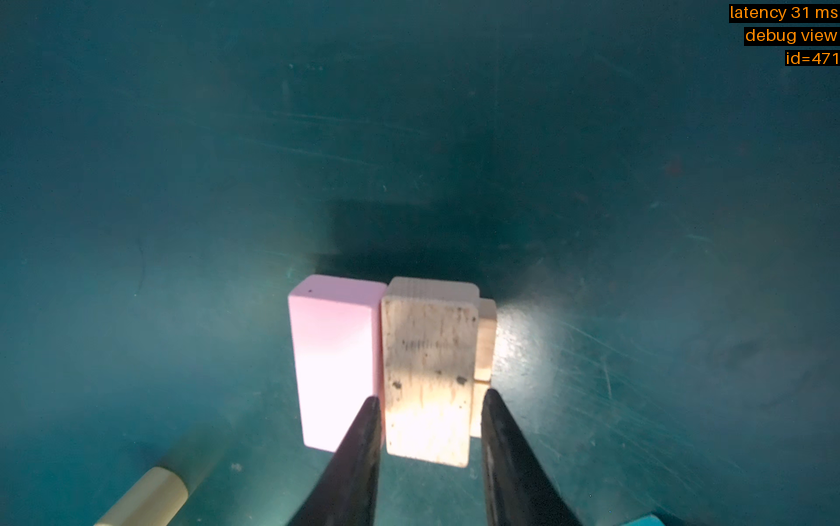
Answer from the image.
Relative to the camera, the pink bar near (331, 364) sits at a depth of 0.095 m.
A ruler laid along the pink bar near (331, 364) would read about 0.060 m.
